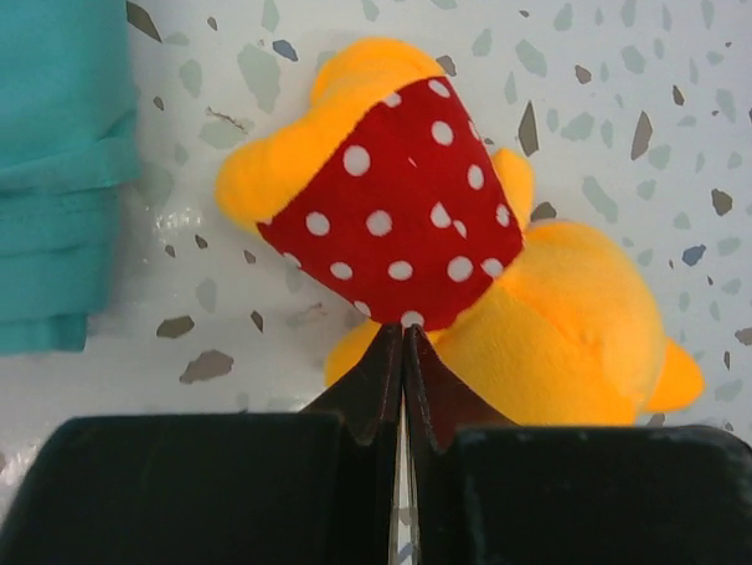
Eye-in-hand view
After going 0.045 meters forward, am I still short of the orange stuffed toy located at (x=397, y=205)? No
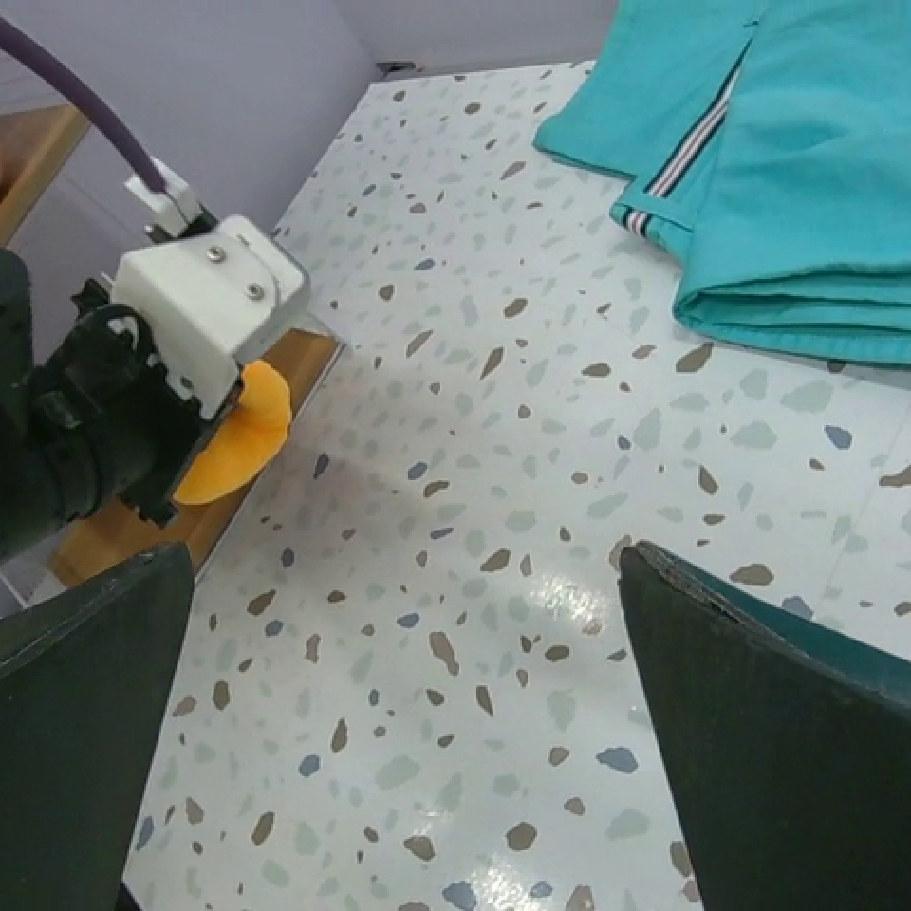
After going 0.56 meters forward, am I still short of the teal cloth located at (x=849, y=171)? No
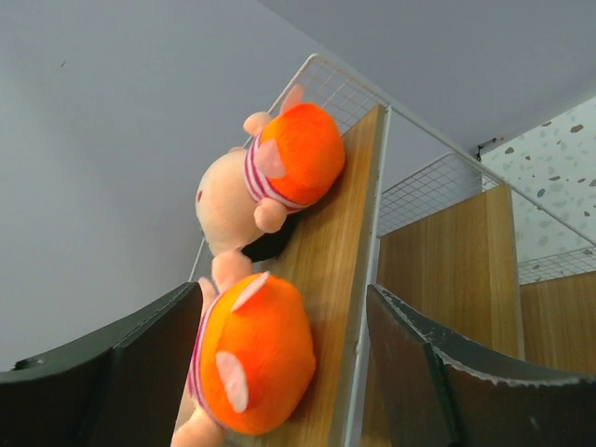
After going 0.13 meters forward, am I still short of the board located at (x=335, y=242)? No
